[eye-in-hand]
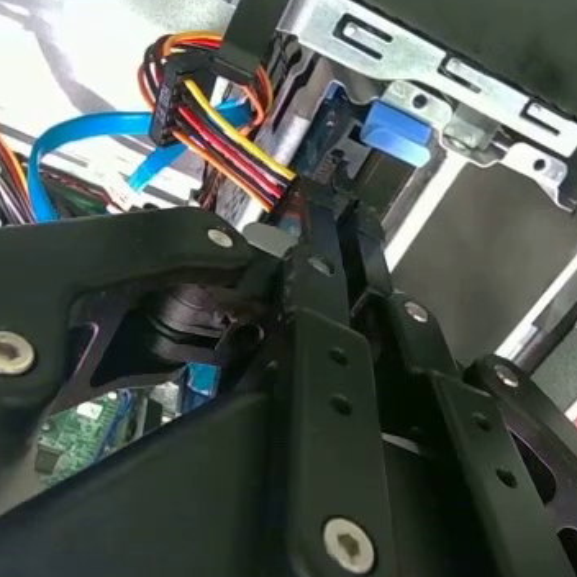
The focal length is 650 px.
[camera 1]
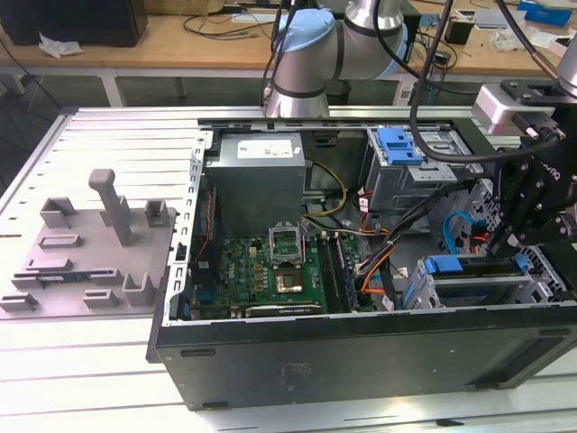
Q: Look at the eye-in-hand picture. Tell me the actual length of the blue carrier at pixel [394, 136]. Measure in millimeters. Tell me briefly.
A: Roughly 18 mm at its longest.
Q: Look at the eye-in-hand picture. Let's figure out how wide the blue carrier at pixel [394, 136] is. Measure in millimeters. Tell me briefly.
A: I'd put it at 11 mm.
